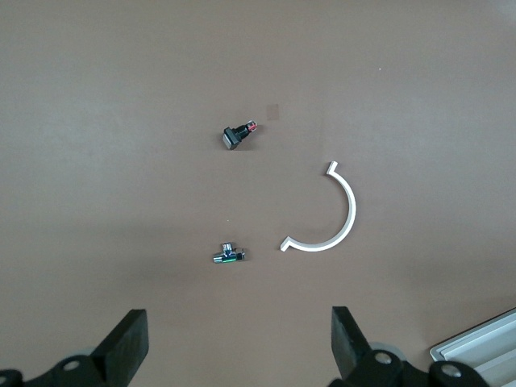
**Question:** How big is the sideways gap from the hand to the white curved hook, and which way?
A: 6.4 cm to the left
B: 6.4 cm to the right
**Answer:** B: 6.4 cm to the right

**Question:** What's the remaining forward stroke to the white curved hook?
A: 24.2 cm
B: 43.1 cm
**Answer:** B: 43.1 cm

